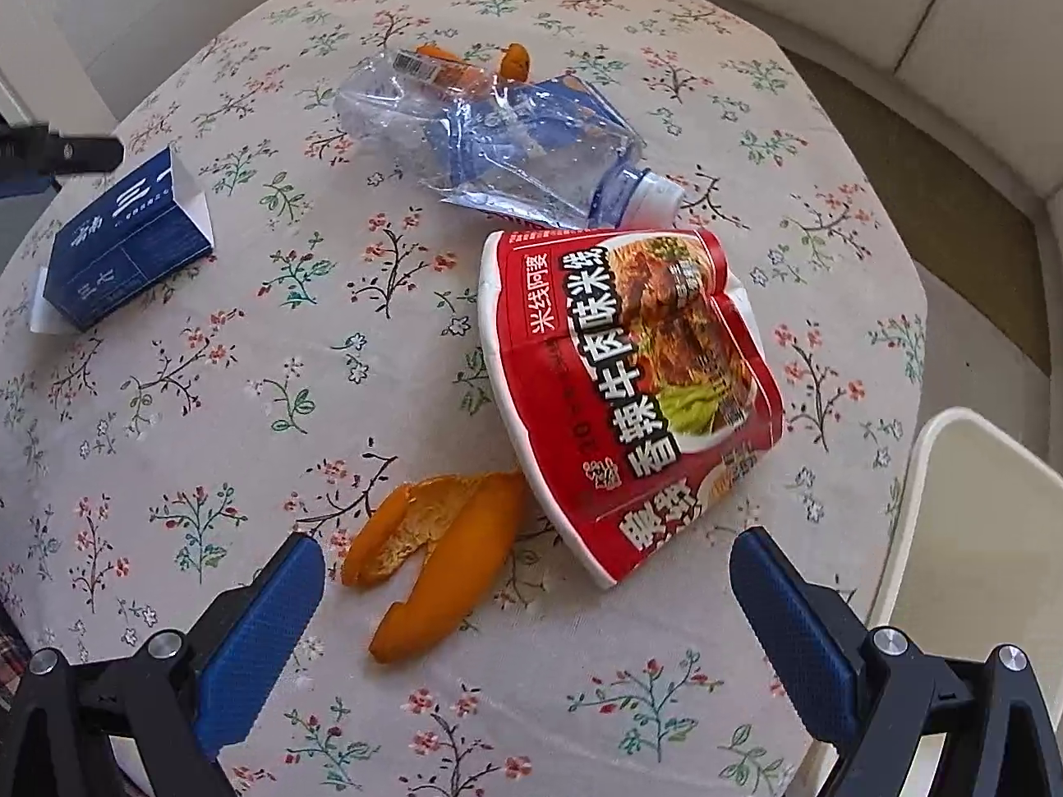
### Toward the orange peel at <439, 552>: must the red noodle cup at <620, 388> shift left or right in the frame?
left

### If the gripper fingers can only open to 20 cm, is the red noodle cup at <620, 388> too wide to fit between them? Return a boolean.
false

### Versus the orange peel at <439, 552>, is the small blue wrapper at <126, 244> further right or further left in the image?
left

